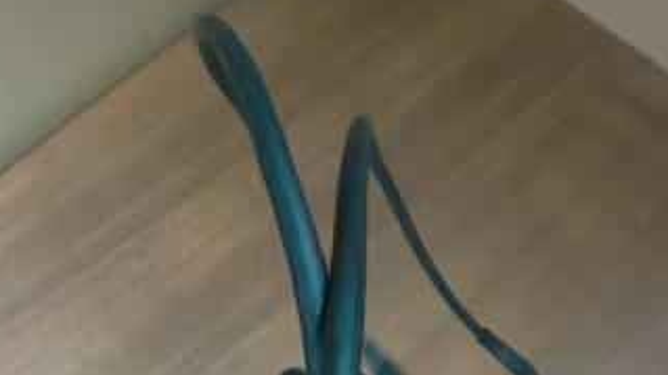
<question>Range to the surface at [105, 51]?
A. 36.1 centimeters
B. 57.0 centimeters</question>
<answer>B</answer>
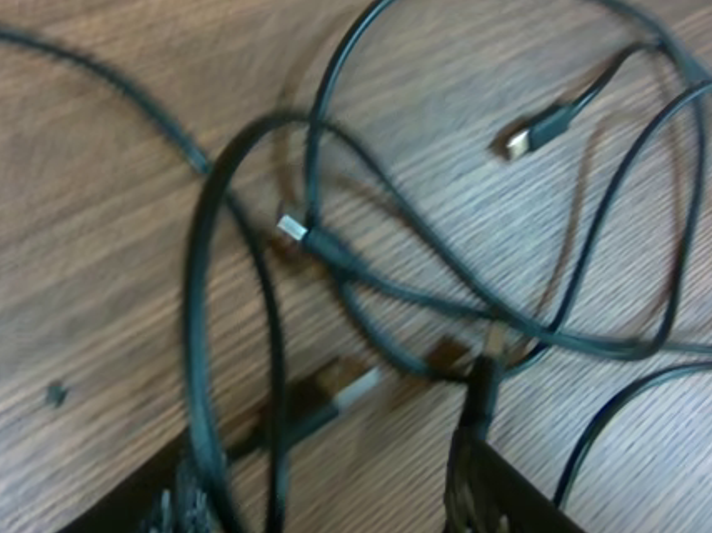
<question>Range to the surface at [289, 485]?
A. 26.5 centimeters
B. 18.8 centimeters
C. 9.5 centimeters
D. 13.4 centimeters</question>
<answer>D</answer>
